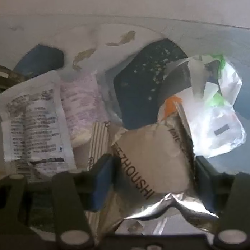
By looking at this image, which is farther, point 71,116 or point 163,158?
point 71,116

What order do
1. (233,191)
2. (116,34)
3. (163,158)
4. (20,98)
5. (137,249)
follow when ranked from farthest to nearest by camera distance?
1. (116,34)
2. (20,98)
3. (163,158)
4. (233,191)
5. (137,249)

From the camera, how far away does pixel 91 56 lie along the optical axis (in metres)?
0.343

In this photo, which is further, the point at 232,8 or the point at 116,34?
the point at 232,8

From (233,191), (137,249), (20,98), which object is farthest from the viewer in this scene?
(20,98)

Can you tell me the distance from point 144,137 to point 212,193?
0.150 ft

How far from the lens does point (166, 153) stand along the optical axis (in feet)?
0.395

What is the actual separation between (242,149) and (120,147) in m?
0.177

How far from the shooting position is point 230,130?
23.1cm

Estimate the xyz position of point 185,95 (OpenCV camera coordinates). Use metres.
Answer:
(0.052, -0.025, 0.229)

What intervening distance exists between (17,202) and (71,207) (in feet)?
0.056

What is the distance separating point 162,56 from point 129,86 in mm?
71

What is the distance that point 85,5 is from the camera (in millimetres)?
436

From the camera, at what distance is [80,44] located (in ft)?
1.183

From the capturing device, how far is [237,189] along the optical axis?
79 mm

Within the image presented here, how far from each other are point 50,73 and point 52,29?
0.191 meters

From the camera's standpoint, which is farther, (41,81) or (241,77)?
(241,77)

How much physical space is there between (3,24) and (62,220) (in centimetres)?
44.4

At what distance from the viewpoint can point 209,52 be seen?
1.149 feet

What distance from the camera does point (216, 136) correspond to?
9.19 inches

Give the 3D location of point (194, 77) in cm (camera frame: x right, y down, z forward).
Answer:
(6.2, -4.2, 23.3)

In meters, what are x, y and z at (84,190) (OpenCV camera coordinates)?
(-0.014, 0.023, 0.094)

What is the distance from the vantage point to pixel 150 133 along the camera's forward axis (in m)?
0.127
